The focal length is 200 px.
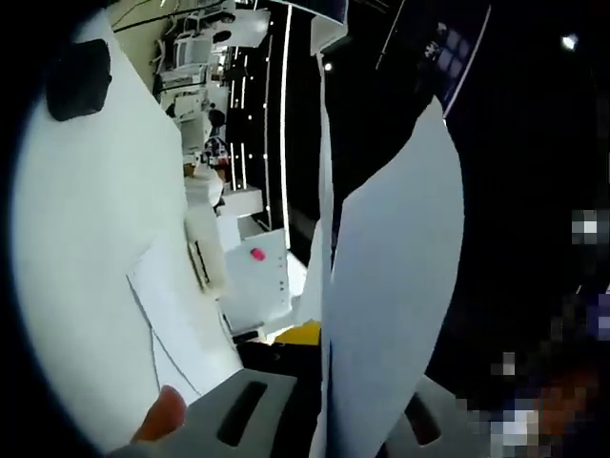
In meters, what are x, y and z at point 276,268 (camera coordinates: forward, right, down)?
(1.485, -0.347, 0.292)

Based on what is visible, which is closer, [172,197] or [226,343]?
[172,197]

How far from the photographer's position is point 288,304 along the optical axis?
1725 mm

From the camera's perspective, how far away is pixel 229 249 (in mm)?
1129

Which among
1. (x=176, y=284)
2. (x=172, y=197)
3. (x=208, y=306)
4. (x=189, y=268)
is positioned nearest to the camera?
(x=176, y=284)

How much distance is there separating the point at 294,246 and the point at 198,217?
13.549 feet

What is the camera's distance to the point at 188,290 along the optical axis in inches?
18.84

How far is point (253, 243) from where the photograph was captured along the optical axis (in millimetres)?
1278

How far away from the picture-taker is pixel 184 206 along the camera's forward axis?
0.798 metres

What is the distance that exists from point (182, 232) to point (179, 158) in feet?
1.279

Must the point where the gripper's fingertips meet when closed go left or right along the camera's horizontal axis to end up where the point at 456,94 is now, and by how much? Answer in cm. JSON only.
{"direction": "right", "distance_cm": 46.0}

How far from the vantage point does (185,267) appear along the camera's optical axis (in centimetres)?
53.3

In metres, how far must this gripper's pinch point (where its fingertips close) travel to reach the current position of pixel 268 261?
1.357

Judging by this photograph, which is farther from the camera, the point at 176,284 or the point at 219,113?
the point at 219,113

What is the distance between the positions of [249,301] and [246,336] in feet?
0.968

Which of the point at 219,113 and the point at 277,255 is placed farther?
the point at 219,113

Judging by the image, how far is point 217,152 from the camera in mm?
6422

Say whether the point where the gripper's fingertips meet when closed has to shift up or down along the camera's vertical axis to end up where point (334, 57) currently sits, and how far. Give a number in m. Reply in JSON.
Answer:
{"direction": "up", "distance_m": 2.916}

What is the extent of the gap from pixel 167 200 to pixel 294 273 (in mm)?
4040

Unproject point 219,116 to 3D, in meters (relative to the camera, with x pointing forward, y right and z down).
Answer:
(2.048, -1.332, -1.468)

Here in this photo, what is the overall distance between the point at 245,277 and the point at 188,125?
1.886 meters

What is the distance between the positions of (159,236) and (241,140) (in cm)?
306.2

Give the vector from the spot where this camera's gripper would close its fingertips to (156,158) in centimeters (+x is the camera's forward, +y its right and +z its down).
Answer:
(21.5, -40.0, -22.4)

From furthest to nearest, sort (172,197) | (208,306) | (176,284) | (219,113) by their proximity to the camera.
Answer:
(219,113)
(208,306)
(172,197)
(176,284)

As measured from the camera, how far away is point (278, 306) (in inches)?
65.41

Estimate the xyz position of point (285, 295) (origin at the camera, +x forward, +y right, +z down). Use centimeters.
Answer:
(165.2, -31.9, 56.1)

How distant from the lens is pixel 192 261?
2.315ft
